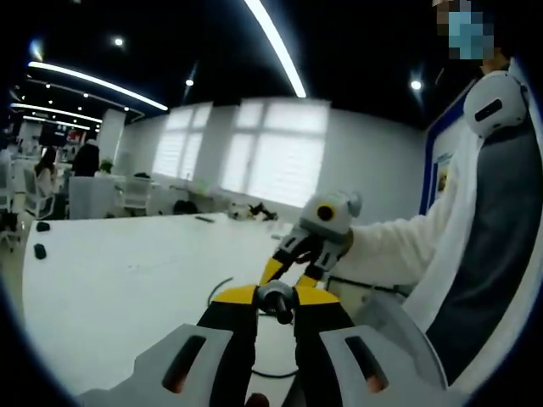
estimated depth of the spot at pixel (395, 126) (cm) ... 208
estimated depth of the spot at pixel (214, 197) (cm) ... 266
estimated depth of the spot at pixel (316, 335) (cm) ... 6
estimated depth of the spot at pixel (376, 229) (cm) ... 31
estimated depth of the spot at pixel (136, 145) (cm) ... 387
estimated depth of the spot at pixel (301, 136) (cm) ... 257
